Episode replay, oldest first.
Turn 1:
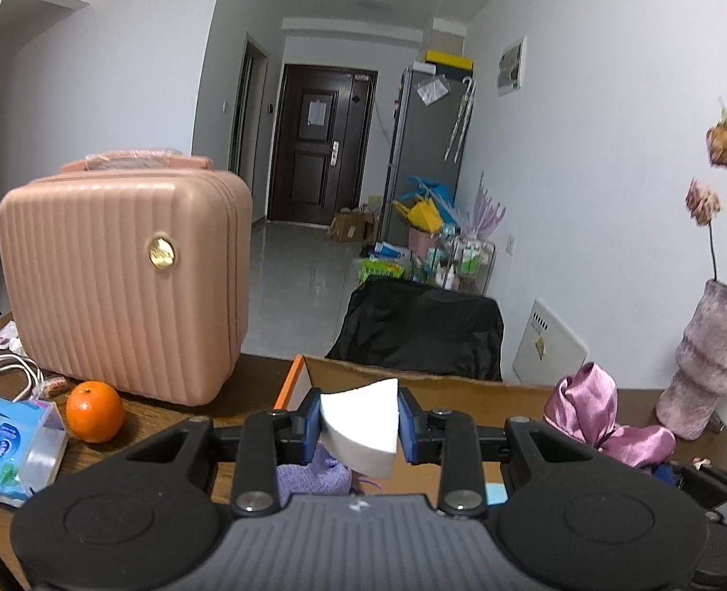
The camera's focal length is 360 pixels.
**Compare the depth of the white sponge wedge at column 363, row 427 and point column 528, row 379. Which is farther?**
point column 528, row 379

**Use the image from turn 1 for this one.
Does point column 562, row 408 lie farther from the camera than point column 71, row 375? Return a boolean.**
False

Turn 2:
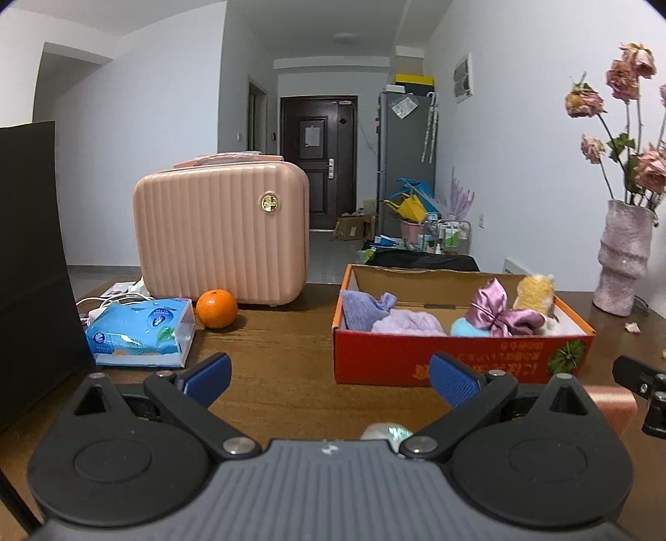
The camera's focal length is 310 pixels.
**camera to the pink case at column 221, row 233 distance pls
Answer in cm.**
46.8

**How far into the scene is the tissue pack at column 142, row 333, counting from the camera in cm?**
32.9

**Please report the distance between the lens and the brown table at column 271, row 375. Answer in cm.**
35.3

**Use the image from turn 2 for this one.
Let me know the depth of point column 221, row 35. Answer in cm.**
205.2

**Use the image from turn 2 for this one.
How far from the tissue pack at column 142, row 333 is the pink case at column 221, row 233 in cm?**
20.5

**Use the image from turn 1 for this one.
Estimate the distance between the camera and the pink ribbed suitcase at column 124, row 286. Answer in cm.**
27.4

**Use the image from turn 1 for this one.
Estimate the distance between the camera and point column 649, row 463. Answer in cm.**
13.1

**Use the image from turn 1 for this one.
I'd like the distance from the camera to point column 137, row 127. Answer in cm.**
206.7

